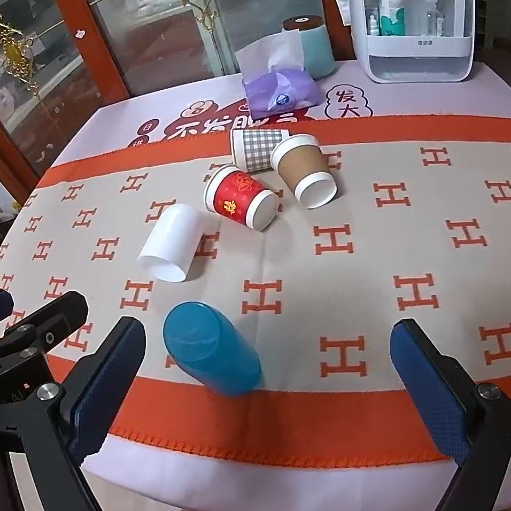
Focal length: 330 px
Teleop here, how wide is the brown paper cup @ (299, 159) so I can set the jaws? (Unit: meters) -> 0.065 m
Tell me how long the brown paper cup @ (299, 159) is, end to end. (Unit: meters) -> 0.105 m
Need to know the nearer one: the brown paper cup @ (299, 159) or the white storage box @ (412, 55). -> the brown paper cup
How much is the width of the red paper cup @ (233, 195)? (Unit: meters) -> 0.063 m
